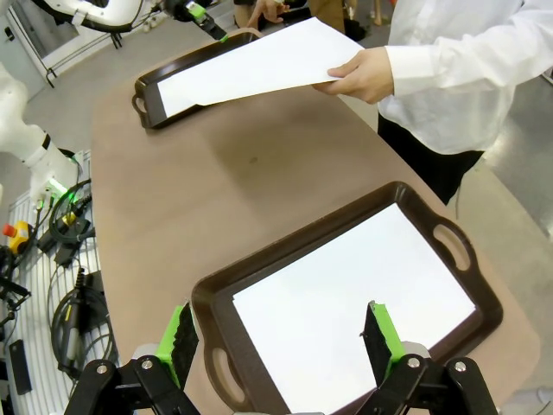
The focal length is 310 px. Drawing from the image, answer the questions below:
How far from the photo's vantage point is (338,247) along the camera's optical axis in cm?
46.9

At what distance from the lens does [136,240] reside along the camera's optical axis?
0.546 meters

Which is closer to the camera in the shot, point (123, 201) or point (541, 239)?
point (123, 201)

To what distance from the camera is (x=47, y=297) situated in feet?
2.201

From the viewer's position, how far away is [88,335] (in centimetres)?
60.2

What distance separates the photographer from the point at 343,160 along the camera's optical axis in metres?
0.565

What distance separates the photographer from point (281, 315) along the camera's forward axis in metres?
0.429

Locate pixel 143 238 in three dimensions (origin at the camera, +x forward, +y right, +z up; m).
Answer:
(0.546, -0.251, -0.040)

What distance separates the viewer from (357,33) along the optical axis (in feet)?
7.399

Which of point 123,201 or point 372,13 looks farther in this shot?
point 372,13

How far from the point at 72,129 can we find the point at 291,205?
9.222 feet

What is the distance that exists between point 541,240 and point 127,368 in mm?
1781

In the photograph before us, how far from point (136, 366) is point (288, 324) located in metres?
0.350

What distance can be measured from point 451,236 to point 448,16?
381 millimetres

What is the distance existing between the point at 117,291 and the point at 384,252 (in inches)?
18.00

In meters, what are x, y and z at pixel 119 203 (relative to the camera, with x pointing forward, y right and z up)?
(0.602, -0.333, 0.027)

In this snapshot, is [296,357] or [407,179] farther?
[407,179]

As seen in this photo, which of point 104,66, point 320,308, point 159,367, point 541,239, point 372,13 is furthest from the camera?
point 104,66

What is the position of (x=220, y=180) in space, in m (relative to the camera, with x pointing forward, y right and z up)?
(0.586, -0.108, 0.069)

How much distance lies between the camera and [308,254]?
47.1cm

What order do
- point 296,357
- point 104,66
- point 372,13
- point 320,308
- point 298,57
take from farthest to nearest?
point 104,66
point 372,13
point 298,57
point 320,308
point 296,357

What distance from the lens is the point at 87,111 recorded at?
8.177 ft

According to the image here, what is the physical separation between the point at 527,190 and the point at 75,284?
2036 mm
